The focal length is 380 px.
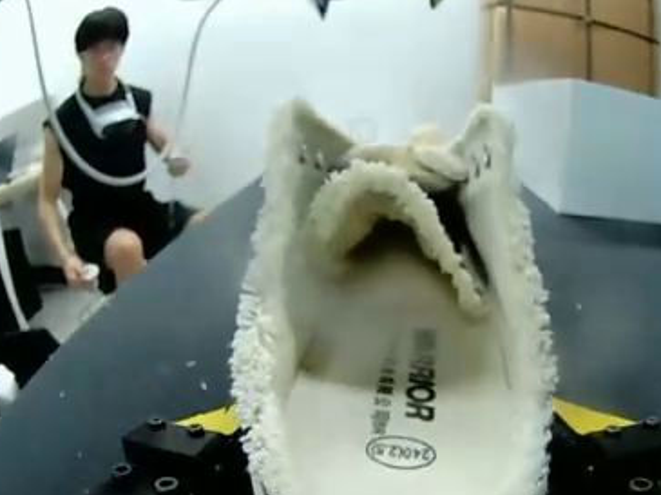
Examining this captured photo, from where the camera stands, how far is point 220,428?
0.085m

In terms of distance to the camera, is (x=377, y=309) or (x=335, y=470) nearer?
(x=335, y=470)

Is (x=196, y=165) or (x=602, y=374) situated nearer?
(x=602, y=374)

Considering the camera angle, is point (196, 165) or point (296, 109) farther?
point (196, 165)

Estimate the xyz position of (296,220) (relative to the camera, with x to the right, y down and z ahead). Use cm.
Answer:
(-1.0, -0.8, 11.5)

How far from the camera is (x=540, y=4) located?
112.0 cm

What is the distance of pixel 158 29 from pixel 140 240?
3.694 ft

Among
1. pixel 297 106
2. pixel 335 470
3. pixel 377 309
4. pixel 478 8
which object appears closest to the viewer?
pixel 335 470

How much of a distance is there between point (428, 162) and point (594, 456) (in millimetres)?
150

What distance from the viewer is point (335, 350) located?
12.7cm

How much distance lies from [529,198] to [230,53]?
1.545 meters

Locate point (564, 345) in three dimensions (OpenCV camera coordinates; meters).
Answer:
(0.108, 0.046, 0.151)

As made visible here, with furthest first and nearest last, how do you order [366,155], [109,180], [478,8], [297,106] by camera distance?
[478,8]
[109,180]
[366,155]
[297,106]

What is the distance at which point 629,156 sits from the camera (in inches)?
11.88

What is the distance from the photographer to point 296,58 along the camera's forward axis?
4.868 feet

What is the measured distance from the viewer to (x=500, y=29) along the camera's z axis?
1.196 meters

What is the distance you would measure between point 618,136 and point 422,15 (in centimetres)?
131.6

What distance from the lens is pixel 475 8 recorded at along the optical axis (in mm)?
1266

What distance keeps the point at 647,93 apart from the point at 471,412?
5.860 feet

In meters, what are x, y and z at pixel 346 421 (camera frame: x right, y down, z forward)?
(0.003, 0.047, 0.097)

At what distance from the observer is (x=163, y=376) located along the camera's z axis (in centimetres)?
15.4

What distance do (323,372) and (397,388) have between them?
0.024 metres

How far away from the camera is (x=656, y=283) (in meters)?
0.194
